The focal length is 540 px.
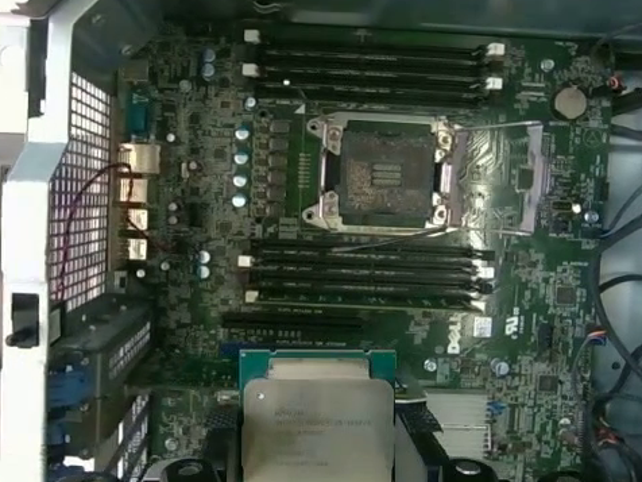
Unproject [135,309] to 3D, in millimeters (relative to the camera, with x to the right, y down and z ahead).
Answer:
(-110, 41, 311)

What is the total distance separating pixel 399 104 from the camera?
0.340 m

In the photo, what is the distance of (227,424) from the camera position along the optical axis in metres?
0.137

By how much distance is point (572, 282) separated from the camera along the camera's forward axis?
0.359 m

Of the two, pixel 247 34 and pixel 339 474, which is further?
pixel 247 34

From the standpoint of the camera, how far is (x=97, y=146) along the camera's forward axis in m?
0.274

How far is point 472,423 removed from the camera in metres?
0.351

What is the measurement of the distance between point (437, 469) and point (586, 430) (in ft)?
0.986

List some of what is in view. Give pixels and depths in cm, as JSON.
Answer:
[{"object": "cpu", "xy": [316, 444], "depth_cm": 14.9}, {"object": "socket", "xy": [386, 174], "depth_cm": 34.1}]

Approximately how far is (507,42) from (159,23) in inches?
8.51

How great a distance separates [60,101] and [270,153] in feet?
0.507

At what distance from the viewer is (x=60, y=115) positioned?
19.4 cm

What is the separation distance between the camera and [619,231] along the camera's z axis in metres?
0.323

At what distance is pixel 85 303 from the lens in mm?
267

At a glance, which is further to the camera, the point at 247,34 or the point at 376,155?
the point at 376,155

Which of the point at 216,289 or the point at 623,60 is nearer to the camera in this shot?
the point at 216,289

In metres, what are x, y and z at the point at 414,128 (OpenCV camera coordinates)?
(0.059, -0.071, 0.341)

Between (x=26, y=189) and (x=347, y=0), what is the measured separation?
0.204m
